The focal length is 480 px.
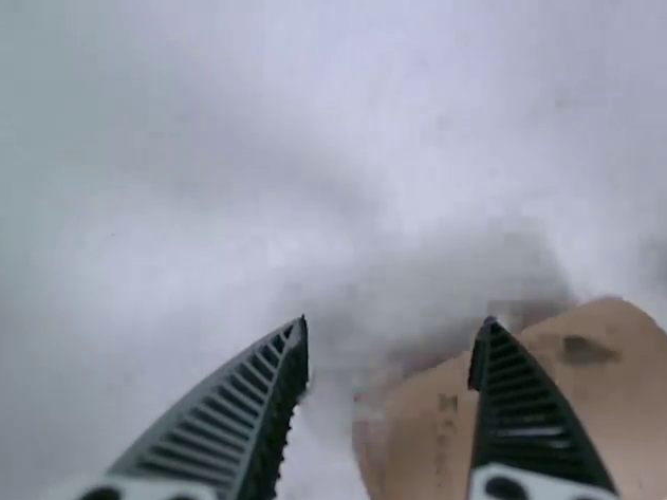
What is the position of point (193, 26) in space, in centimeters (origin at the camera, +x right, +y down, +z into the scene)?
(-4.0, -6.4, 13.7)

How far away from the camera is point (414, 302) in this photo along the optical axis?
16.6cm

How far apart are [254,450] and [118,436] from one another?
0.119 meters

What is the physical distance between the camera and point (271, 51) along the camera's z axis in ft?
0.460

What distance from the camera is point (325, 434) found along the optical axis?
0.181m

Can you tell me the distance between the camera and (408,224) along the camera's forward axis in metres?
0.158

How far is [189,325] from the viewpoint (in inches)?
6.47

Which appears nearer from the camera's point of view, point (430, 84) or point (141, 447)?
point (141, 447)

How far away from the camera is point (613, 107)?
0.146 meters

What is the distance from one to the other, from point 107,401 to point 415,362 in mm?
113

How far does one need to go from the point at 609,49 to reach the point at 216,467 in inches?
5.94

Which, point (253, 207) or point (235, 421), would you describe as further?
point (253, 207)

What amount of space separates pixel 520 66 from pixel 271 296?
10.5 cm

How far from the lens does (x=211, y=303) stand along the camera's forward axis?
0.531ft

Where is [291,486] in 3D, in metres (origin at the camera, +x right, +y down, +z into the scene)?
(-0.016, 0.092, 0.188)

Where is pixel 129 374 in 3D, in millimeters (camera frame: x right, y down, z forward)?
(-74, 45, 175)

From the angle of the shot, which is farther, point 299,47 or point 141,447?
point 299,47

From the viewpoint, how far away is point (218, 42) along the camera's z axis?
0.455 feet

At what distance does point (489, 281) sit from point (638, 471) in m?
0.068

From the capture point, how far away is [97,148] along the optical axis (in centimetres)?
14.9

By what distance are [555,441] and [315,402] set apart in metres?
0.102
